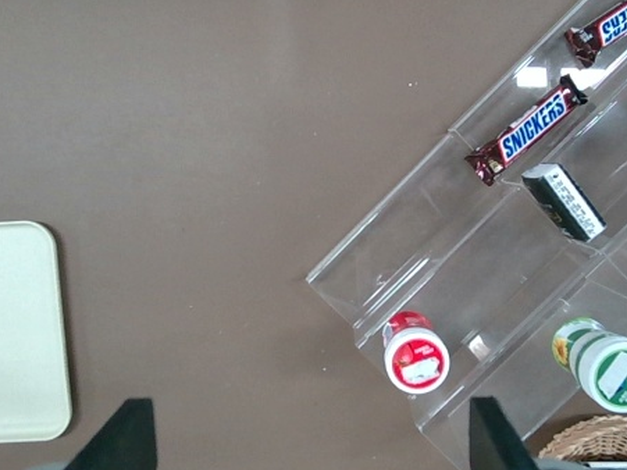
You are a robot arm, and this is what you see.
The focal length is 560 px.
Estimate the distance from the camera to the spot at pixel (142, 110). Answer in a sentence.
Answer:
The spot at pixel (142, 110) lies at roughly 60.6 cm from the camera.
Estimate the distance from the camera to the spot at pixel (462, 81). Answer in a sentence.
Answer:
The spot at pixel (462, 81) lies at roughly 58.9 cm from the camera.
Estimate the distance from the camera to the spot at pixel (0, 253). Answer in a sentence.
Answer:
The spot at pixel (0, 253) lies at roughly 62.7 cm from the camera.
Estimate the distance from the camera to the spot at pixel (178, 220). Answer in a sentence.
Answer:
The spot at pixel (178, 220) lies at roughly 61.7 cm from the camera.
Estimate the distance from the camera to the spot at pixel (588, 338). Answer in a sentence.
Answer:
The spot at pixel (588, 338) lies at roughly 40.9 cm from the camera.
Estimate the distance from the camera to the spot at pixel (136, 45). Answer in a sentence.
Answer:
The spot at pixel (136, 45) lies at roughly 60.0 cm from the camera.
